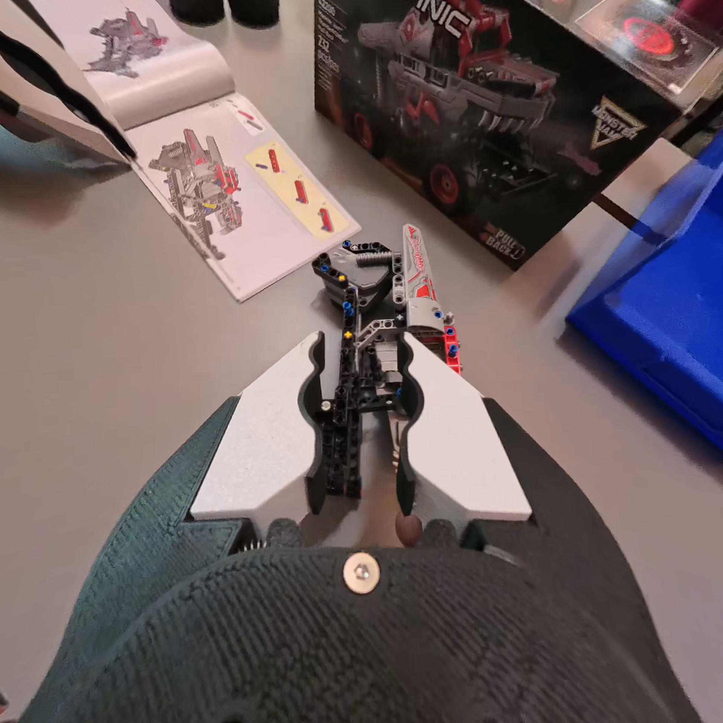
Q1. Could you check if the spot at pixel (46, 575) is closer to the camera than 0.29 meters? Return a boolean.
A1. true

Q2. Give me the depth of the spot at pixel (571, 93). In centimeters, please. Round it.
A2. around 18 centimeters

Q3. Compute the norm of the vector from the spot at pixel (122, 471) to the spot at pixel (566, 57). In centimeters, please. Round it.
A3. around 36 centimeters

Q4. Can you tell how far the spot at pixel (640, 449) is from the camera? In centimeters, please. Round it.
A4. around 25 centimeters

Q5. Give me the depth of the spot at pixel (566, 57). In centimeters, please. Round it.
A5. around 17 centimeters

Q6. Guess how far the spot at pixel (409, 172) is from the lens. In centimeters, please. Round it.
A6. around 29 centimeters

